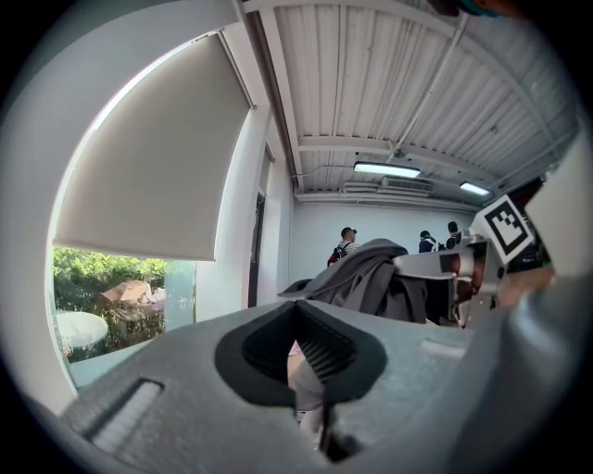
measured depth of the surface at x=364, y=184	9.3 feet
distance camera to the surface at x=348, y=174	8.8 feet
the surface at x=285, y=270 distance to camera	7.1 feet
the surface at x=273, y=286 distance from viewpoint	5.2 feet
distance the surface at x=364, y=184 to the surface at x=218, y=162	9.7 feet
